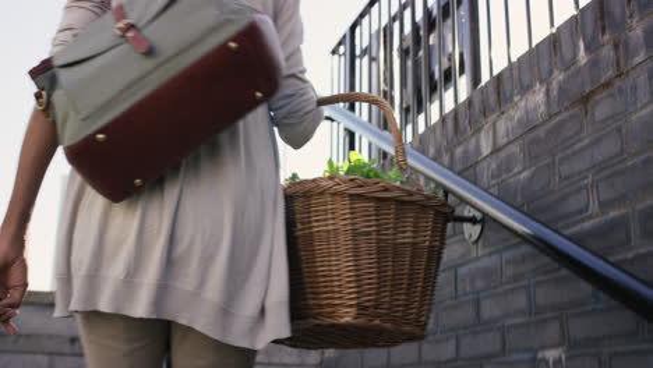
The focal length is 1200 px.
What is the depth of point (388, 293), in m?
2.153
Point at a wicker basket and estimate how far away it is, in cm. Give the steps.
Location: (360, 255)
Edge pixels: (352, 347), (380, 99)
Span in the image = √((380 − 352)² + (347 − 99)²) = 250 px
Actual span ≈ 45.0 cm
Depth = focal length × actual span ÷ span in the image = 1200 × 45.0 ÷ 250 = 216.0 cm
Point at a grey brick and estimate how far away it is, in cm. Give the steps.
Location: (600, 325)
Edge pixels: (569, 329), (636, 321)
Span in the image = √((636 − 569)² + (329 − 321)²) = 67 px
Actual span ≈ 15.4 cm
Depth = focal length × actual span ÷ span in the image = 1200 × 15.4 ÷ 67 = 275.8 cm
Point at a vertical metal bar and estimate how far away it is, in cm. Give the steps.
Location: (370, 73)
Edge pixels: (369, 156), (373, 2)
Span in the image = √((373 − 369)² + (156 − 2)²) = 154 px
Actual span ≈ 60.7 cm
Depth = focal length × actual span ÷ span in the image = 1200 × 60.7 ÷ 154 = 473.0 cm
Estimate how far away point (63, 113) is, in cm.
183.2
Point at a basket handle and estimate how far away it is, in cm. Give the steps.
Location: (383, 109)
Edge pixels: (339, 94), (406, 163)
Span in the image = √((406 − 339)² + (163 − 94)²) = 96 px
Actual span ≈ 18.5 cm
Depth = focal length × actual span ÷ span in the image = 1200 × 18.5 ÷ 96 = 231.2 cm
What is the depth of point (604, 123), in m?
2.801
